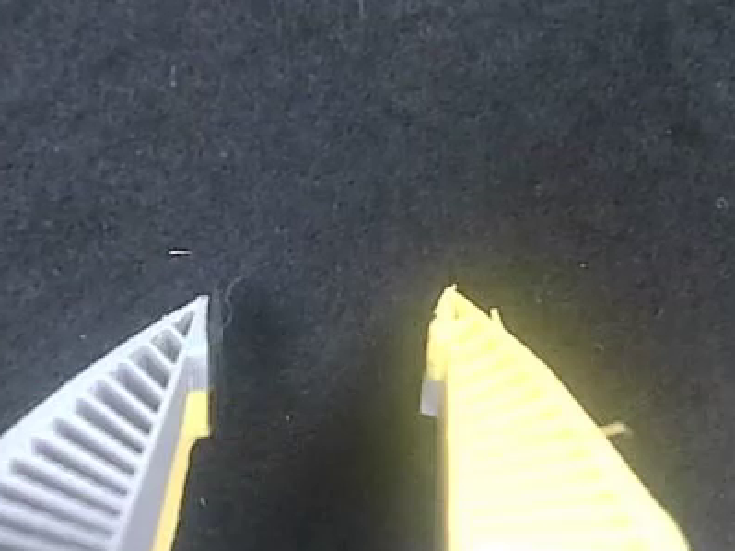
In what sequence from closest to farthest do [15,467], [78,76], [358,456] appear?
[15,467] → [78,76] → [358,456]

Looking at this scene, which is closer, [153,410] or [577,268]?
[153,410]

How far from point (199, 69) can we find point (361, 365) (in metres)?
0.054

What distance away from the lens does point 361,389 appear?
0.138m

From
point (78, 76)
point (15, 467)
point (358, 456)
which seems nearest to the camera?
point (15, 467)

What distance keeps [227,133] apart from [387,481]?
63 millimetres

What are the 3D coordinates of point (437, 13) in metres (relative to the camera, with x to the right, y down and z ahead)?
(0.011, -0.041, 0.130)

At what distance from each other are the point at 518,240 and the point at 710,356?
0.140 ft

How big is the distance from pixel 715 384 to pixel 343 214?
0.075 m

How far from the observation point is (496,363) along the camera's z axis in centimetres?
11.3

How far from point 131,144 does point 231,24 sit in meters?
0.023

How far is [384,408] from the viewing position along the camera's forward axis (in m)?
0.140

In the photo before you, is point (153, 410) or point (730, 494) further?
point (730, 494)

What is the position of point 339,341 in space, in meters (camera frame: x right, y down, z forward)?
(-0.004, 0.011, 0.136)

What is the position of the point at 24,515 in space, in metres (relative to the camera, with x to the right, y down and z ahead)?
(-0.033, 0.023, 0.082)

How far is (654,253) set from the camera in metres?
0.148

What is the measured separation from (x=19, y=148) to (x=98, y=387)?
0.040 metres

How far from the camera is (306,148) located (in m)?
0.129

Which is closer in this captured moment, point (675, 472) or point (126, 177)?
point (126, 177)

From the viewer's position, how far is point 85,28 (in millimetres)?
117

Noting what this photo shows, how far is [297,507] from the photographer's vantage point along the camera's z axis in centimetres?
13.9

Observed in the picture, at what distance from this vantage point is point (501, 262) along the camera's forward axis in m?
0.141

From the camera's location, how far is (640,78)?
0.464 ft
